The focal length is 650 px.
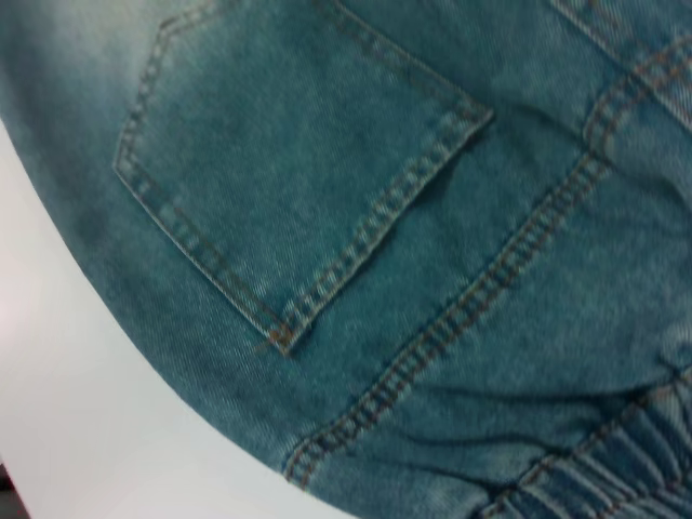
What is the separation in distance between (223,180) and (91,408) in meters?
0.10

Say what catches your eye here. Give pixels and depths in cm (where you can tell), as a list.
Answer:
- gathered waistband (606, 476)
- back pocket (304, 184): 25.7 cm

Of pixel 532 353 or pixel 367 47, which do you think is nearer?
pixel 532 353

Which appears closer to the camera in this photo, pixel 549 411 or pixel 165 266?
pixel 549 411

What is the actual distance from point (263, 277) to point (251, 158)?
0.05m

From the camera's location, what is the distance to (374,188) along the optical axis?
24.8 centimetres

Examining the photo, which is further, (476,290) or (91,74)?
(91,74)

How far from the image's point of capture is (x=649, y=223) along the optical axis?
217 mm

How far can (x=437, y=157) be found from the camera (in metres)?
0.24

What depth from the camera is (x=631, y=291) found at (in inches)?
8.33

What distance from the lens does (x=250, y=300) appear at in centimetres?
25.4

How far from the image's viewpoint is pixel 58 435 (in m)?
0.27

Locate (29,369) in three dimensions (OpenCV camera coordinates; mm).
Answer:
(-135, 45, 276)

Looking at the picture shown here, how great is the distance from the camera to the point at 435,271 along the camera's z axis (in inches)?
9.24

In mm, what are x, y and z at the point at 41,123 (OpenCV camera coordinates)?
(-143, -63, 303)

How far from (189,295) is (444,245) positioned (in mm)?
104

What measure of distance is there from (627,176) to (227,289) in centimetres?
15.1

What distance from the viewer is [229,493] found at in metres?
0.24
